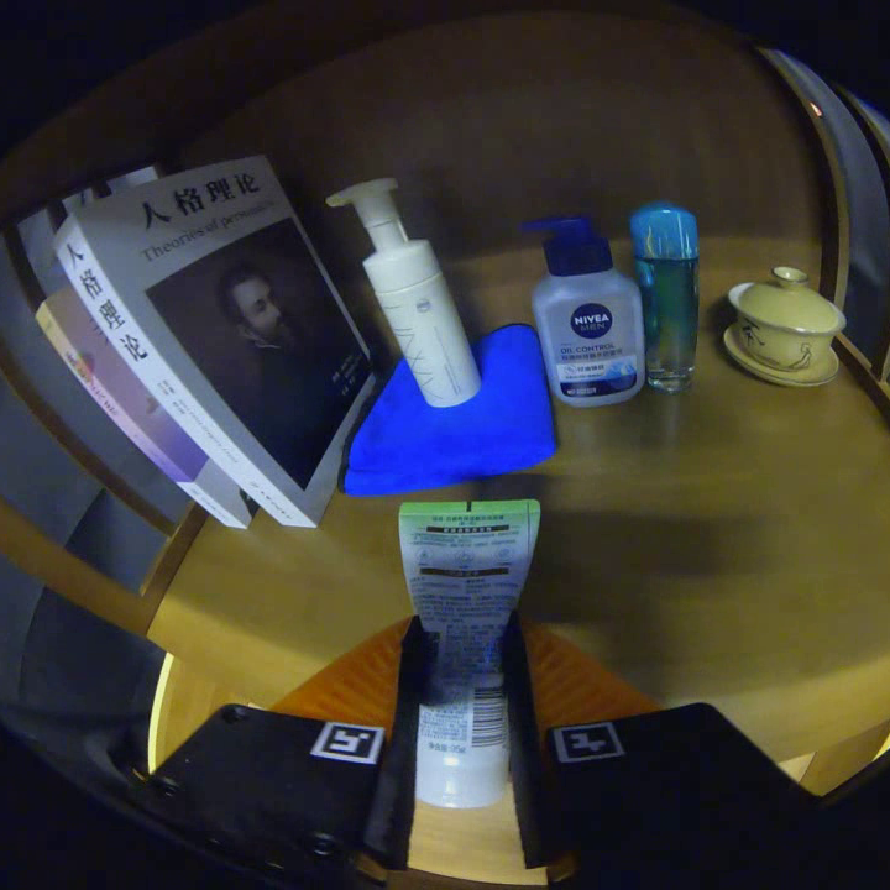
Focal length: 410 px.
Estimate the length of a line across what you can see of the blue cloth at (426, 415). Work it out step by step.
Actual size: about 12.7 cm
Opposite edges: (359, 429), (547, 391)
Size in the image = sqrt((547 - 359)^2 + (429 - 391)^2) = 192 px
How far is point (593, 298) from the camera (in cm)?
18.5
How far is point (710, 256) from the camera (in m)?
0.23
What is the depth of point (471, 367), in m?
0.26
